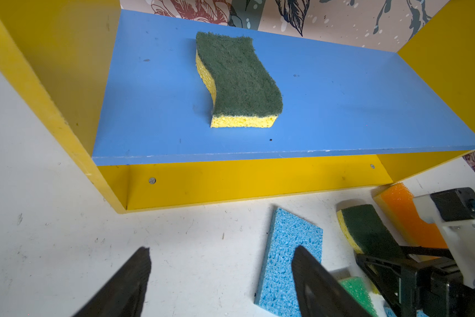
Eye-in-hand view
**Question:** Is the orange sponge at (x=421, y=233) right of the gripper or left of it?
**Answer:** Right

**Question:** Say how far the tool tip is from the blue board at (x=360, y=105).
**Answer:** Around 25.9 cm

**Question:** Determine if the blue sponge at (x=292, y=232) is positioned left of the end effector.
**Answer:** No

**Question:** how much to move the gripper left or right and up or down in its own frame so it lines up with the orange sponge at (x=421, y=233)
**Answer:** Right 34.5 cm and down 17.8 cm

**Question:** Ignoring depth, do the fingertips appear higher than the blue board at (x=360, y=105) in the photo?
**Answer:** No

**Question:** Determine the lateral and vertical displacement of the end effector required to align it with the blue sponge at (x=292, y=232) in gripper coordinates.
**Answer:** Right 10.8 cm and down 13.9 cm

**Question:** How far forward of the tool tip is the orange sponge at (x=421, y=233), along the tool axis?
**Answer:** Around 15.6 cm

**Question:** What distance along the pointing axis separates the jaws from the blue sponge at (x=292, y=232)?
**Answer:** Around 12.9 cm

